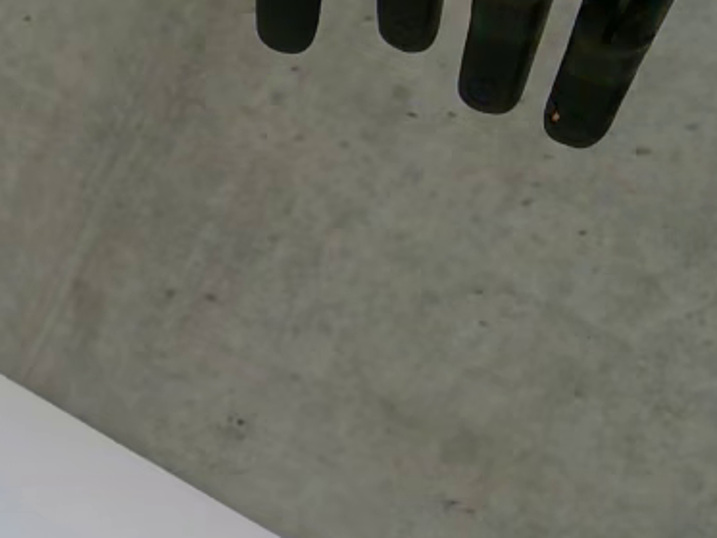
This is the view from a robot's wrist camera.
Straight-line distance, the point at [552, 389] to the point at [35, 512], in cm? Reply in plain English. The point at [35, 512] lies at a distance from the point at [552, 389] of about 43.1 cm.
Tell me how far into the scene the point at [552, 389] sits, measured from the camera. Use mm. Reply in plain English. Measured from the camera, the point at [552, 389] is 665 mm away.
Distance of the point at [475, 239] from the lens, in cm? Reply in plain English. In this image, the depth of the point at [475, 239] is roughly 66.1 cm.
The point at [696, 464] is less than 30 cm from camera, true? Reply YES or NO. NO
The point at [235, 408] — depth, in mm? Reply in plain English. The camera sees the point at [235, 408] at a depth of 687 mm.
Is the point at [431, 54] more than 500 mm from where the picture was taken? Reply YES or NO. YES
